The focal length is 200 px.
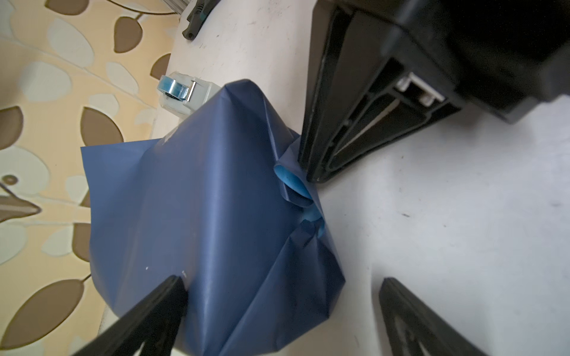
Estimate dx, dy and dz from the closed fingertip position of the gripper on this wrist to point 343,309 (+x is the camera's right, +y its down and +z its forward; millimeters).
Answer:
(37, 24, 27)

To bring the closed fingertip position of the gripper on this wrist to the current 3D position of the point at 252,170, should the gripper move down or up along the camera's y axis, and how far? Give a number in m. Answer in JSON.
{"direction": "up", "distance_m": 0.055}

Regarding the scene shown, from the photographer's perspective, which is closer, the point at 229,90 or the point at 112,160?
the point at 229,90

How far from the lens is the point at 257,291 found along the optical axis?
0.098 m

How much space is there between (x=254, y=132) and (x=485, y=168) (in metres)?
0.120

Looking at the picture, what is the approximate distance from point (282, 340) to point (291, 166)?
86mm

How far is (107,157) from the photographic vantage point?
7.77 inches

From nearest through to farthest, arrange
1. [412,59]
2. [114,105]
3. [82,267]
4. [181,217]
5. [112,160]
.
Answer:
[412,59] < [181,217] < [112,160] < [82,267] < [114,105]

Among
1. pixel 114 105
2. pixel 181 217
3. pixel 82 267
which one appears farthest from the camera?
pixel 114 105

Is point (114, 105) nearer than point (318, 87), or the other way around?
point (318, 87)

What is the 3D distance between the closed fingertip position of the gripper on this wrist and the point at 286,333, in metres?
0.028

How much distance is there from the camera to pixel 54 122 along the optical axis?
1.308ft

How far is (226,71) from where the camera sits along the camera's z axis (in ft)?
0.985

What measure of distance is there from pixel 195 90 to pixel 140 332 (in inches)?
9.94

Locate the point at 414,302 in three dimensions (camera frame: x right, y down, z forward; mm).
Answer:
(49, 44, 75)

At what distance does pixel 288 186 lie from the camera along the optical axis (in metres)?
0.122

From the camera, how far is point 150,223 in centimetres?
13.9

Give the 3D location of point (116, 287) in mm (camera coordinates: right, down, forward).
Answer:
(-132, 81, 155)

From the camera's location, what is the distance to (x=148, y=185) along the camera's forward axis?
0.536 feet

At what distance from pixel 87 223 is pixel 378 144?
0.577 m

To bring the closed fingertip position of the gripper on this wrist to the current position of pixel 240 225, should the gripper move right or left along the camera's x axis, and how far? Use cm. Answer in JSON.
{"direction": "left", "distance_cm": 2.2}

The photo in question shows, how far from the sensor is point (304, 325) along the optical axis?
0.372ft

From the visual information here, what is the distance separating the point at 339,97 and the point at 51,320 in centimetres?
61.6

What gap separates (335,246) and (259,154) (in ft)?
0.247

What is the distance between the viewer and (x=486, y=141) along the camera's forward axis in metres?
0.097

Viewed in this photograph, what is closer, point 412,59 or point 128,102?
point 412,59

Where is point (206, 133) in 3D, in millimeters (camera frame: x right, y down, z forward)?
(-46, -24, 116)
